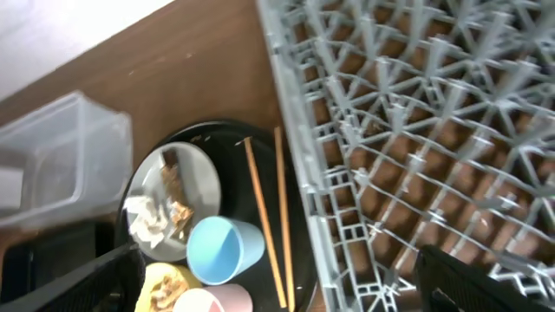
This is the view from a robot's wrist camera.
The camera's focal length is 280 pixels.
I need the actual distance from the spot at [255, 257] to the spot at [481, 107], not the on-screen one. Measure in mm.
321 mm

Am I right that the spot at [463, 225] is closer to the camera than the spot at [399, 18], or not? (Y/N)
Y

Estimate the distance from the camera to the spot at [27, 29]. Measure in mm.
585 mm

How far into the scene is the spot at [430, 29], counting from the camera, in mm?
362 mm

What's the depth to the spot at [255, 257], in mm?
356 mm

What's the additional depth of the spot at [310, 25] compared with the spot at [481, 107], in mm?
105 mm

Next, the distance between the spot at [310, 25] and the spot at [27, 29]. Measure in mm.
600 mm

